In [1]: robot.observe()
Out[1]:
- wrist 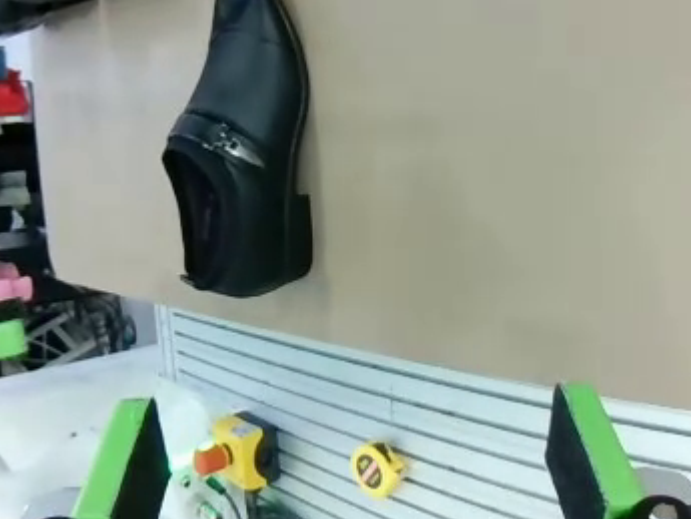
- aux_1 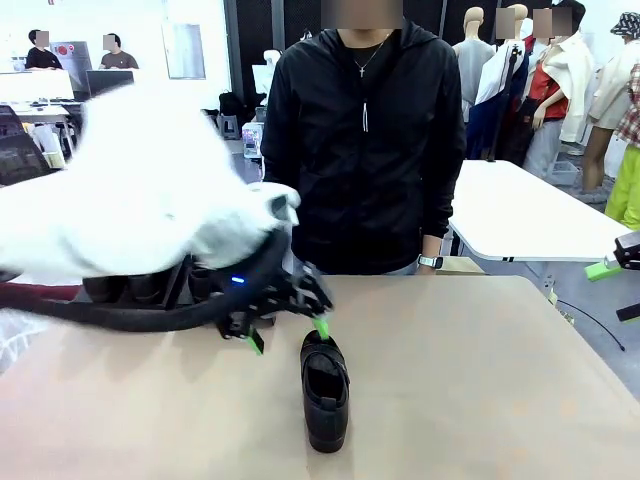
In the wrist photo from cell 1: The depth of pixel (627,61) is 0.363 m.
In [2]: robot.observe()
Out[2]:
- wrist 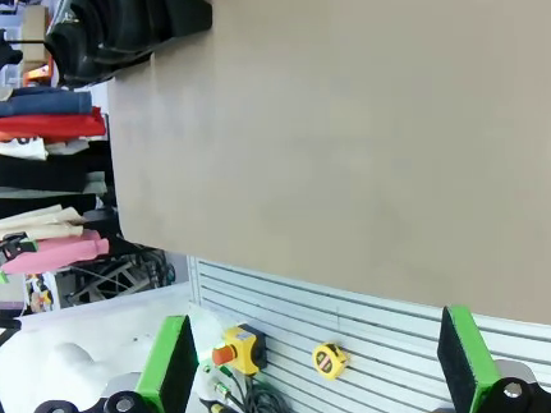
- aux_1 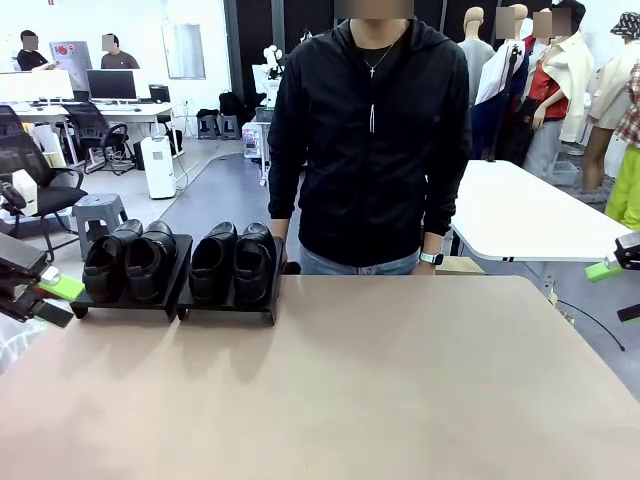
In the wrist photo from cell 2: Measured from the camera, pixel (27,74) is 5.261 m away.
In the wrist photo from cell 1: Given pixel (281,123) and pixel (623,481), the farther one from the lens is pixel (281,123).
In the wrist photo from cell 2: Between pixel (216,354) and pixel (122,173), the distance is 0.470 m.
